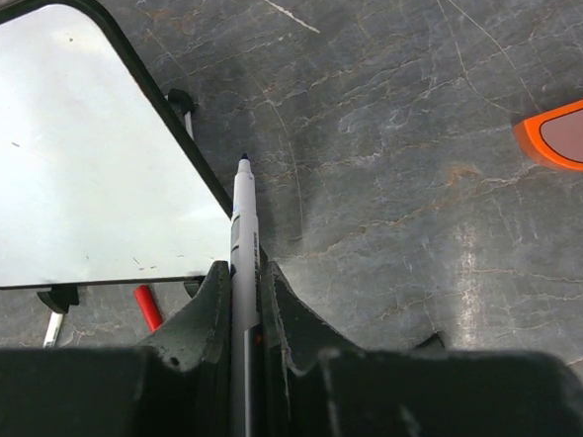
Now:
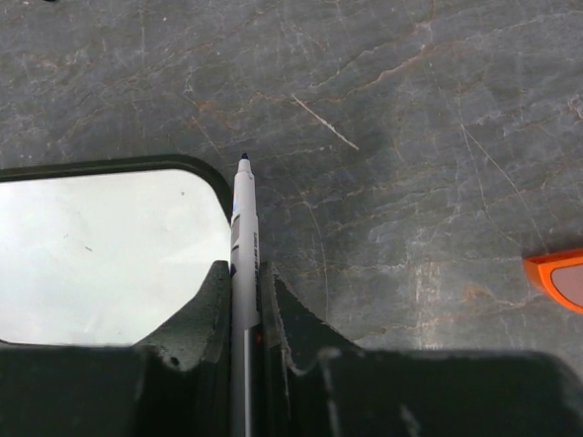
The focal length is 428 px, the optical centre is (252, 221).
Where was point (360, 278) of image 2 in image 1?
[333, 175]
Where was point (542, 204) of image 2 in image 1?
[532, 58]
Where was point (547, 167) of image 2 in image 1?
[535, 14]
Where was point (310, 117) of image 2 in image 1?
[266, 6]
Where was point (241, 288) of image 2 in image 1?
on the gripper
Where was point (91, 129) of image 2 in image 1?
hidden
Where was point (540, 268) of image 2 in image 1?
[526, 125]
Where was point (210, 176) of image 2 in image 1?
[89, 6]
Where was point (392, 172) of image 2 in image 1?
[358, 51]
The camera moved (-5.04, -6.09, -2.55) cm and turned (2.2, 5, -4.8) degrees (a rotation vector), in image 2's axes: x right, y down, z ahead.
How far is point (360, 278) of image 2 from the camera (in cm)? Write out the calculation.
Same point in image 1: (333, 175)
Lens distortion: small
With the camera's turn undone = (333, 175) rotated by (-2.2, -5, 4.8) degrees = (298, 197)
Disparity in y = 197 − 278 = -81 px
Pixels from centre = 197 − 221 = -24 px
Depth = (focal length × move down − pixels from centre × move ahead) / disparity = (428 × (-6.09) − (-24) × (-2.55)) / (-81) = (-2606.52 − 61.2) / (-81) = -2667.72 / (-81) = 32.9 cm
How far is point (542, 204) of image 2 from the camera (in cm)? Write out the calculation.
Same point in image 1: (532, 58)
Lens distortion: small
With the camera's turn undone = (532, 58) rotated by (-2.2, -5, 4.8) degrees = (489, 105)
Disparity in y = 105 − 204 = -99 px
Pixels from centre = 105 − 221 = -116 px
Depth = (focal length × move down − pixels from centre × move ahead) / disparity = (428 × (-6.09) − (-116) × (-2.55)) / (-99) = (-2606.52 − 295.8) / (-99) = -2902.32 / (-99) = 29.3 cm
